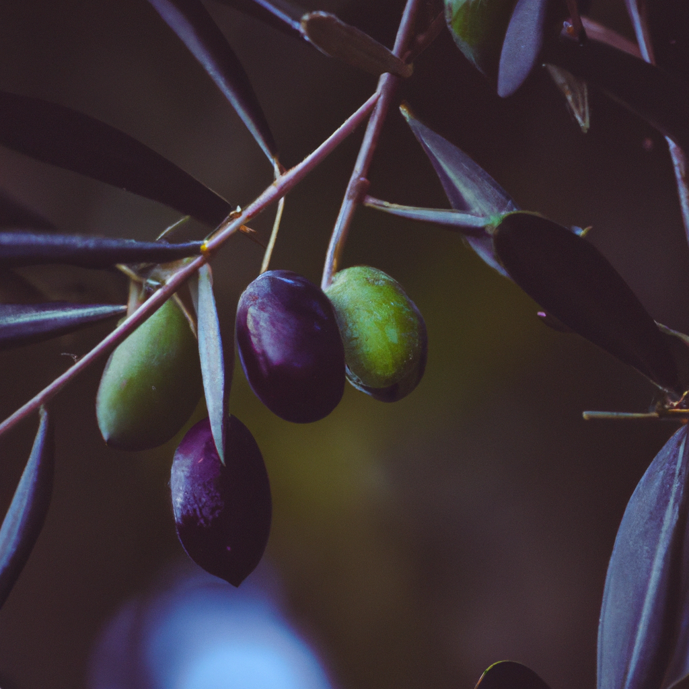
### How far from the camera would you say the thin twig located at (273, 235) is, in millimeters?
approximately 93 millimeters

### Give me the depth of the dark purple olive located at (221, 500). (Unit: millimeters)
approximately 85 millimeters

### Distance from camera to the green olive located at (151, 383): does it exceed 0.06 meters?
yep

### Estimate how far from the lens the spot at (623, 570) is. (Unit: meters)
approximately 0.092 meters

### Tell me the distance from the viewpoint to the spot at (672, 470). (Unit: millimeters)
approximately 91 millimeters

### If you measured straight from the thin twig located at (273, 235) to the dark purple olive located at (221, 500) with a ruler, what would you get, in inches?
approximately 1.4 inches

